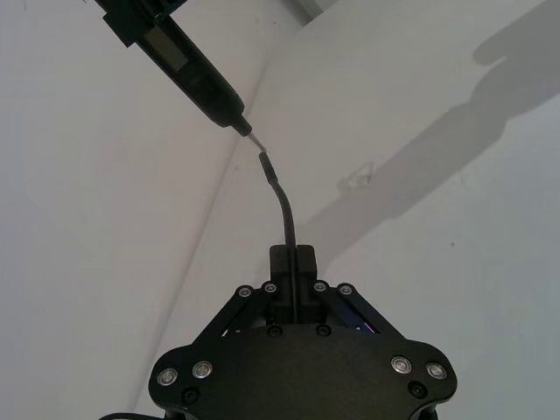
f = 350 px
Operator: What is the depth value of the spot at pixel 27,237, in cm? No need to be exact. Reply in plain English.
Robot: From the viewpoint of this photo, the spot at pixel 27,237 is 40 centimeters away.
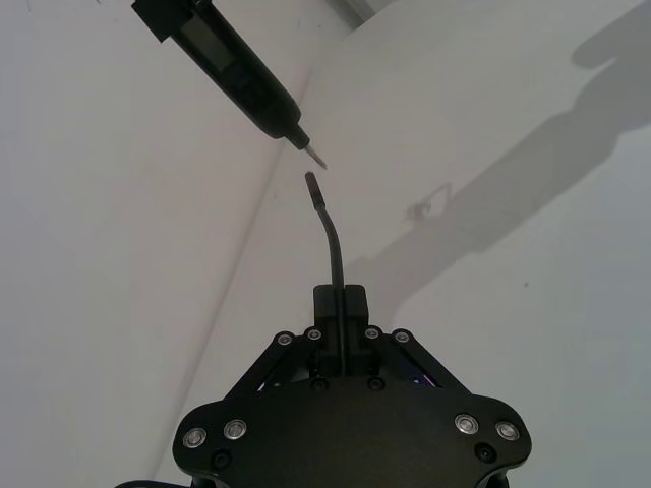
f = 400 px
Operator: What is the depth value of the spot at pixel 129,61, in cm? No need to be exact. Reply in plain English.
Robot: From the viewpoint of this photo, the spot at pixel 129,61 is 54 centimeters away.
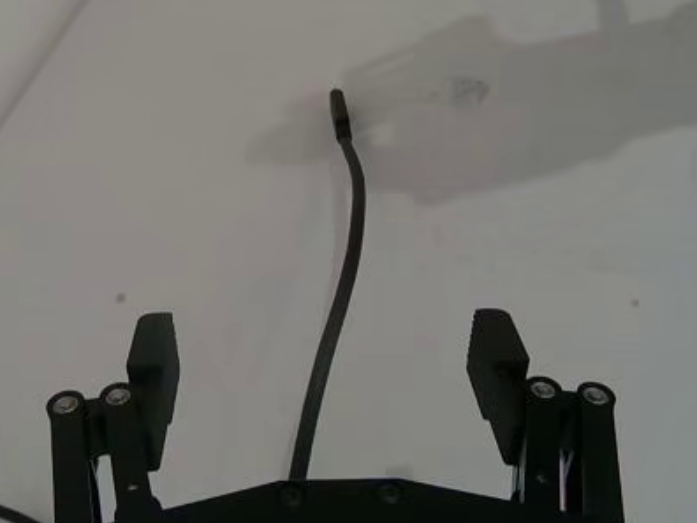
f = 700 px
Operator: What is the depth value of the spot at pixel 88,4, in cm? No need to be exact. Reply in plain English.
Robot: From the viewpoint of this photo, the spot at pixel 88,4 is 48 centimeters away.
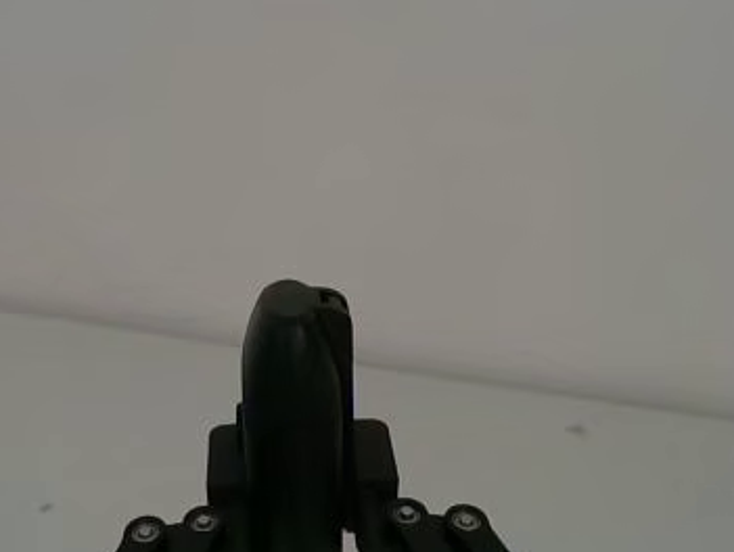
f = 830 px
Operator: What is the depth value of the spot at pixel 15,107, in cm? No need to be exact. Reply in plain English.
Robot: From the viewpoint of this photo, the spot at pixel 15,107 is 48 centimeters away.
